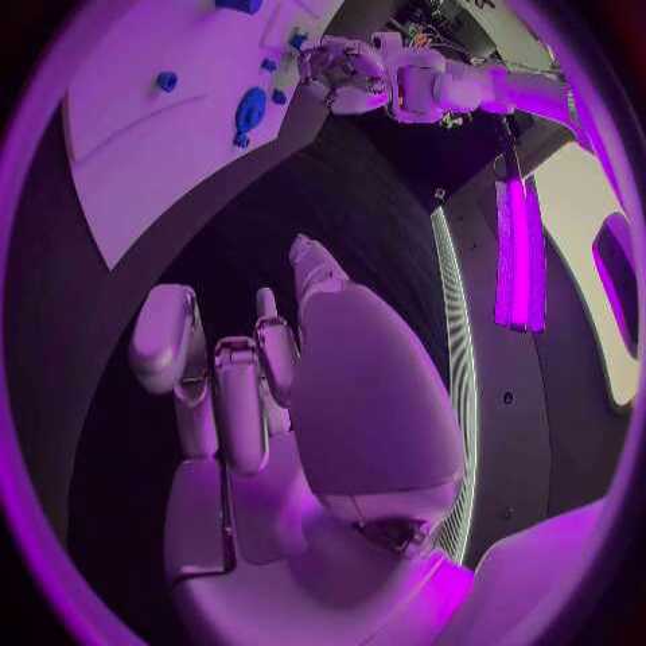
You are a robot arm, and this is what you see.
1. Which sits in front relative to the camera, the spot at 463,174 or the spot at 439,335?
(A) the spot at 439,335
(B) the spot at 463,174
(A)
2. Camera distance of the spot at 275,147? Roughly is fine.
0.4 m.
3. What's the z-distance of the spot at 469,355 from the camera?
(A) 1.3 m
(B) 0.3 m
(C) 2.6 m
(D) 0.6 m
(A)
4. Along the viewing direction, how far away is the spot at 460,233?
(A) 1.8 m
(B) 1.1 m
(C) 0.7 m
(A)
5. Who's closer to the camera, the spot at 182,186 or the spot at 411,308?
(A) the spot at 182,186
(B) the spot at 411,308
(A)
